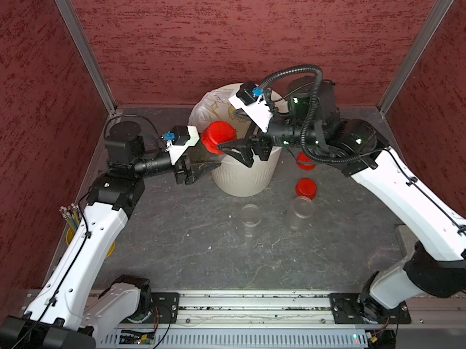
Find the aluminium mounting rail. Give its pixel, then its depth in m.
(198, 308), 0.767 m
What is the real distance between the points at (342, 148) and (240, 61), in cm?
73.0
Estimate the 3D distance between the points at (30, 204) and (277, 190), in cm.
73.9
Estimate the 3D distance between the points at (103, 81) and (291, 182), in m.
0.839
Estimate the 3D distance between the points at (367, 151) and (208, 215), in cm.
62.0
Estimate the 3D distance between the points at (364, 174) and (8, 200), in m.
0.811
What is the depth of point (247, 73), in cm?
112.1
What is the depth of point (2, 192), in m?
0.682
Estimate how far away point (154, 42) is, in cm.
102.6
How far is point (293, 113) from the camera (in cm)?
47.3
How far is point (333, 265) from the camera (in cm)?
83.2
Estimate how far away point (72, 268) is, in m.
0.426
